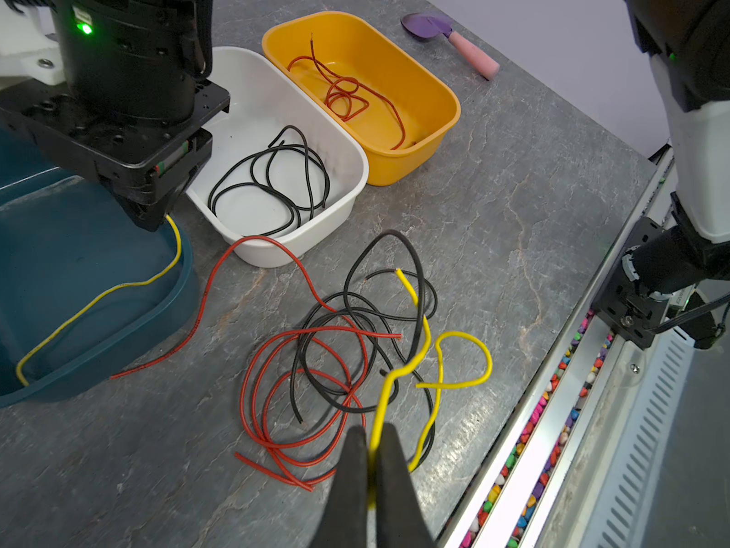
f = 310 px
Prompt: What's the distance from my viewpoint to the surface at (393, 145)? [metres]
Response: 0.421 metres

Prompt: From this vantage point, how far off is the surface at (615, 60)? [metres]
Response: 0.507 metres

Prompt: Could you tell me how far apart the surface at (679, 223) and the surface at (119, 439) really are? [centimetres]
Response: 54.1 centimetres

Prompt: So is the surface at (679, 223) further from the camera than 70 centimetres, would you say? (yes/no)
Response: No

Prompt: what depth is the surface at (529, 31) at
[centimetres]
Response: 56.0 centimetres

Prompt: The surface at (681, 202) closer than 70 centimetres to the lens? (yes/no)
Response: Yes

